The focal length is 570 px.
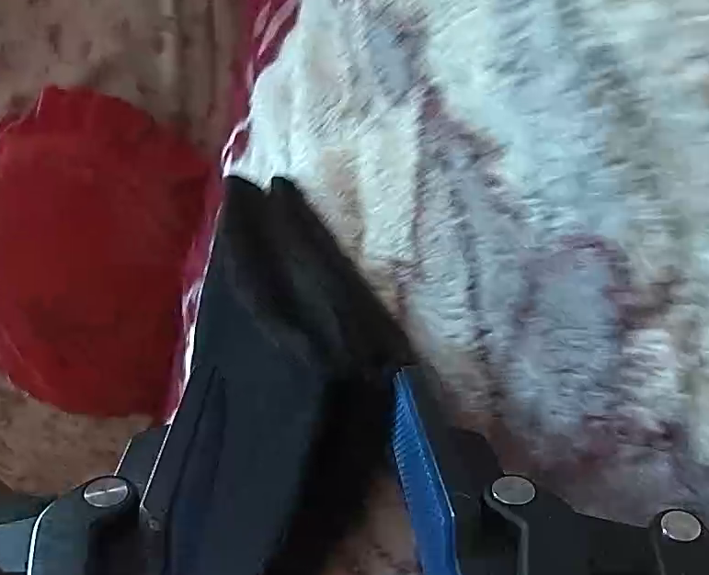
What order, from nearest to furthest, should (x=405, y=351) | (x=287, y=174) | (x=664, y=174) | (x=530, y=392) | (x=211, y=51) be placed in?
1. (x=664, y=174)
2. (x=530, y=392)
3. (x=405, y=351)
4. (x=287, y=174)
5. (x=211, y=51)

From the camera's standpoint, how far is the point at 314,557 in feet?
0.61

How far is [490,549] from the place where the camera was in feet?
0.25

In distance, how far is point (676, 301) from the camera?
0.08m

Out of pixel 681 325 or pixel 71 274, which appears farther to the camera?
pixel 71 274

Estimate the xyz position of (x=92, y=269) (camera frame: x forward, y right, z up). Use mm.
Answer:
(533, -265, 15)

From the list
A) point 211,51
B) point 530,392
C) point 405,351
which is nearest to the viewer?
point 530,392

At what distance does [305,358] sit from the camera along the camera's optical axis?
6.33 inches

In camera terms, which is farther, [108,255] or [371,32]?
[108,255]

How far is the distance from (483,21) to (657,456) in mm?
95

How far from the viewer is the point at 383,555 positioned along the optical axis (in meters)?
0.16

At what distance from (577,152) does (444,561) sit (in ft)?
0.24

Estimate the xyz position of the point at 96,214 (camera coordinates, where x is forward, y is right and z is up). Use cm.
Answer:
(50.9, -25.1, 6.8)

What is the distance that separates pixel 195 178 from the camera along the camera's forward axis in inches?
21.32

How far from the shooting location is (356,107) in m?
0.17

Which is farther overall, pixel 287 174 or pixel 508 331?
pixel 287 174

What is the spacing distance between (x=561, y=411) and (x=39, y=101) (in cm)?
56.1

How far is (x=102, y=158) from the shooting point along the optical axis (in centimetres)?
49.3

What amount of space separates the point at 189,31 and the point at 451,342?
1.527ft

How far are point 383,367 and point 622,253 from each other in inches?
3.10

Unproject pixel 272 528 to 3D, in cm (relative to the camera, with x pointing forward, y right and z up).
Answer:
(17.2, -2.5, -7.9)

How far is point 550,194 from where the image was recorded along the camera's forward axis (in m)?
0.10

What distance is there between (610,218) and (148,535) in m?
0.09
